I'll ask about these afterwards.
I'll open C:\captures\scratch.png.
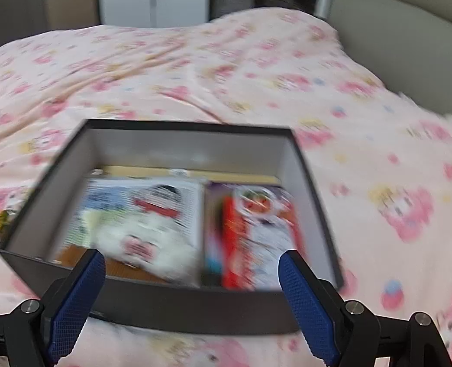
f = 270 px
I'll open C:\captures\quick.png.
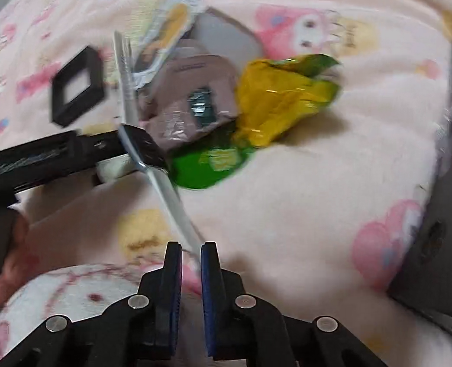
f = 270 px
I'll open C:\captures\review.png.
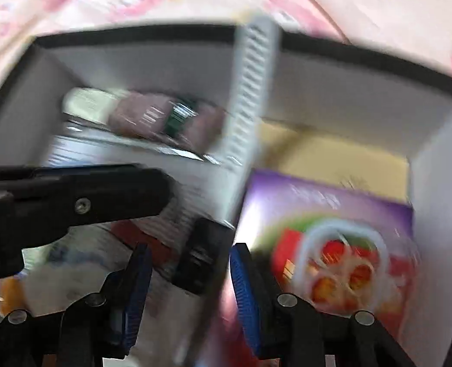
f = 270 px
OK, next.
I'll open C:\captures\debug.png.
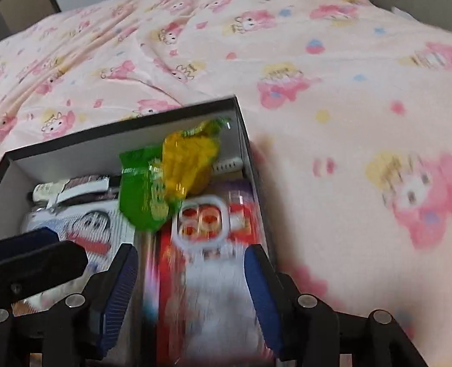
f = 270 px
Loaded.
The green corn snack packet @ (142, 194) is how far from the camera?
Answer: The depth is 25.2cm.
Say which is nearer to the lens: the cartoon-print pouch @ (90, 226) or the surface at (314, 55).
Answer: The cartoon-print pouch @ (90, 226).
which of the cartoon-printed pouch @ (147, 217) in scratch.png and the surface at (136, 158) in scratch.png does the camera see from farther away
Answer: Probably the surface at (136, 158) in scratch.png.
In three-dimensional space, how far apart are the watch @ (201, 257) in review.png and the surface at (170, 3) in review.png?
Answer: Roughly 29.1cm in a straight line.
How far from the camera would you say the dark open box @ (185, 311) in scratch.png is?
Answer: The camera is 19.5cm from the dark open box @ (185, 311) in scratch.png.
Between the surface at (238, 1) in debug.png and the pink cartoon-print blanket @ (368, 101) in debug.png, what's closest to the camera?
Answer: The pink cartoon-print blanket @ (368, 101) in debug.png is closer.
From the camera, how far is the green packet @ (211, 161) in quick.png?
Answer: Roughly 17.5cm.
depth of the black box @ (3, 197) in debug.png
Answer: About 24.0cm.
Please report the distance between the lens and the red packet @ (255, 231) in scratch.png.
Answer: Its depth is about 28.8cm.
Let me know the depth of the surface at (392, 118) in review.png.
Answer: 14.2cm from the camera.
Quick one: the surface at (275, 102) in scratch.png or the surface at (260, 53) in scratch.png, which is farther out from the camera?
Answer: My answer is the surface at (260, 53) in scratch.png.
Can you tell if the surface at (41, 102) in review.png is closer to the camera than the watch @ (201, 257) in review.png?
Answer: No.
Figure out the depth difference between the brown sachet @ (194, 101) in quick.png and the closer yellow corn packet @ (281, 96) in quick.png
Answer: 2.9cm.
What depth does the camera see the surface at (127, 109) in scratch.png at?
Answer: 52.5cm, roughly.
